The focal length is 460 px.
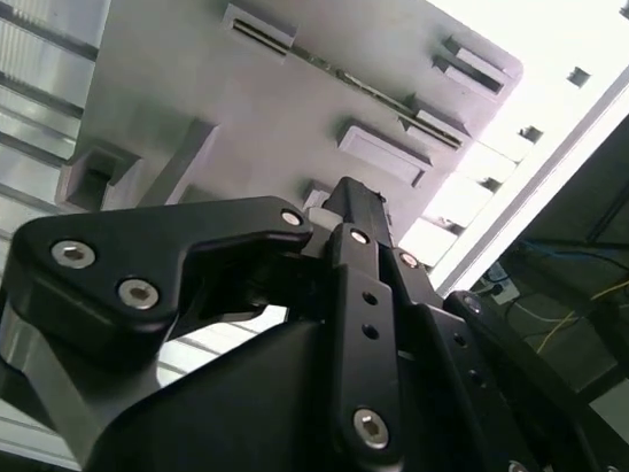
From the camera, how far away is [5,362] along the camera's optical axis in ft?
0.267

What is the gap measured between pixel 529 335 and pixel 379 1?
150.8 centimetres

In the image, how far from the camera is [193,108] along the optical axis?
26.9cm

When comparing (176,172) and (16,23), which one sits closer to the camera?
(176,172)

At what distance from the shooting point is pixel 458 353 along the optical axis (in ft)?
0.298

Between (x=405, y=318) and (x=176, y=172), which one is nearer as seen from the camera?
(x=405, y=318)

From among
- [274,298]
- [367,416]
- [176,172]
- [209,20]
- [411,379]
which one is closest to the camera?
[367,416]

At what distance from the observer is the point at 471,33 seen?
0.793ft

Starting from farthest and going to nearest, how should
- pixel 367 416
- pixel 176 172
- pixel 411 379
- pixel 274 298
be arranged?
pixel 176 172, pixel 274 298, pixel 411 379, pixel 367 416

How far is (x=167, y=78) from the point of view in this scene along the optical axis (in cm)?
26.0

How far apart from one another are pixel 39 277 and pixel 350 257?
0.219ft

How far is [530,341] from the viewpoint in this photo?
4.964 feet

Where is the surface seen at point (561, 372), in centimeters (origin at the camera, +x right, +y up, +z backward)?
(88.5, -48.9, -160.5)

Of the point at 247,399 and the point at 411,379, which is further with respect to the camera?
the point at 411,379

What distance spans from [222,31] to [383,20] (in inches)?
3.44

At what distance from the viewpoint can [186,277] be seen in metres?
0.093

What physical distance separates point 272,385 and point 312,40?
215 millimetres

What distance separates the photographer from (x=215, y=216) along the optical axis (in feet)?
0.337

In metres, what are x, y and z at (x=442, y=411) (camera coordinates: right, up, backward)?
(0.023, -0.032, -0.082)

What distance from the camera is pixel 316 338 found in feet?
0.293

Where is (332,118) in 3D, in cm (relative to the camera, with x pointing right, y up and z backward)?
(1.1, 7.0, -26.9)

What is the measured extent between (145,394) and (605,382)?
6.268 ft

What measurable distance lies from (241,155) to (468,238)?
169 mm
